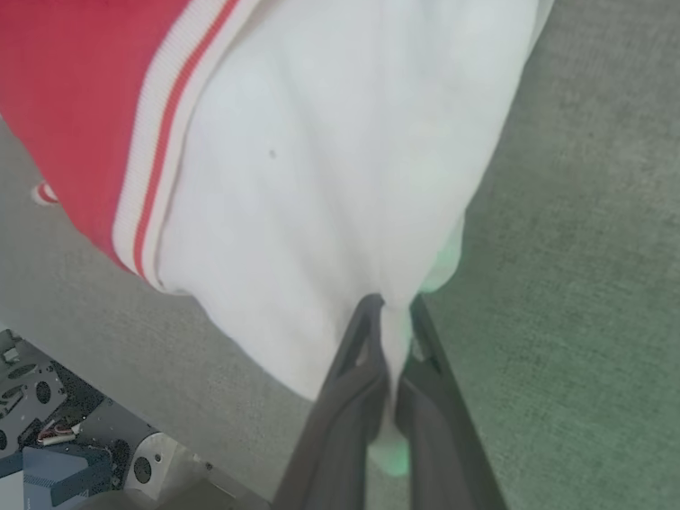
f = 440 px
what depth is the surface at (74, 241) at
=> About 199 mm from the camera.
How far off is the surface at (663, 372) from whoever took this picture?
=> 109 mm from the camera.
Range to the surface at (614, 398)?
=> I'd estimate 116 mm.
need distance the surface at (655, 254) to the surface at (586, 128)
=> Roughly 37 mm in a straight line.
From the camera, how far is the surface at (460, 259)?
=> Depth: 127 mm.
